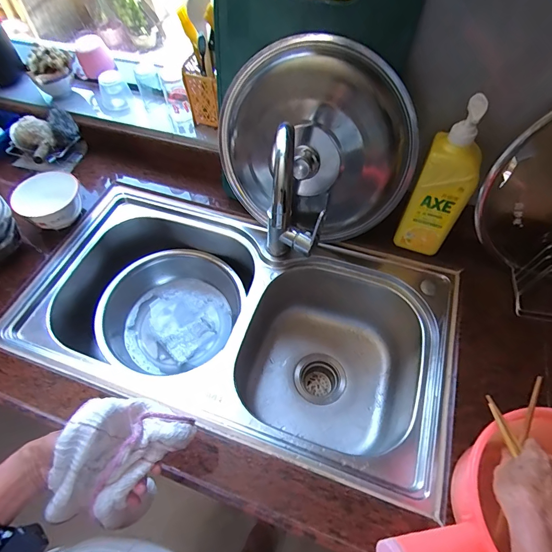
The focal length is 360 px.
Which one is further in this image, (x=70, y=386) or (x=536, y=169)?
(x=536, y=169)

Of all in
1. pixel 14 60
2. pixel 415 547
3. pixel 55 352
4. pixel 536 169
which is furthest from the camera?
pixel 14 60

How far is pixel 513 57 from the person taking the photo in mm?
575

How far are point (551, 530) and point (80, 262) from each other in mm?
834

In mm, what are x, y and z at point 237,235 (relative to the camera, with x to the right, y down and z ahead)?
(-84, -88, 779)

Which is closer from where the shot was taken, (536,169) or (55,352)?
(55,352)

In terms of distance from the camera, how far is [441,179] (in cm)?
57.3

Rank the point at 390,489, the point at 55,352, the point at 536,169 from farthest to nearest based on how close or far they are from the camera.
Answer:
the point at 536,169 > the point at 55,352 > the point at 390,489

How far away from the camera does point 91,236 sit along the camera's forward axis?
30.55 inches

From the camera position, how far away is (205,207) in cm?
80.7

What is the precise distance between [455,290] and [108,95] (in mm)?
892

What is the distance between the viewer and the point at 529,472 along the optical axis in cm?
36.3

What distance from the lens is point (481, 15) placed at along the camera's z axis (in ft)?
1.82

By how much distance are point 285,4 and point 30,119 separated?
0.65 m

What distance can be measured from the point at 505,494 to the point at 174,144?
0.82 m

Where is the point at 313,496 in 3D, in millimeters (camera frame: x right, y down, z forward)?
(50, 299, 482)

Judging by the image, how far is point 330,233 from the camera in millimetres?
712

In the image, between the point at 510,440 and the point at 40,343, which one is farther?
the point at 40,343

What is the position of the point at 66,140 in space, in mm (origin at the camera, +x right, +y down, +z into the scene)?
(-488, -315, 822)

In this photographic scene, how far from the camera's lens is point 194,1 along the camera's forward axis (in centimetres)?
65.5

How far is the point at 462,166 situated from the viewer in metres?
0.56

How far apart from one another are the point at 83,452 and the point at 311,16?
62.7cm

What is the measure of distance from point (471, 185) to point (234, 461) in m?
0.55
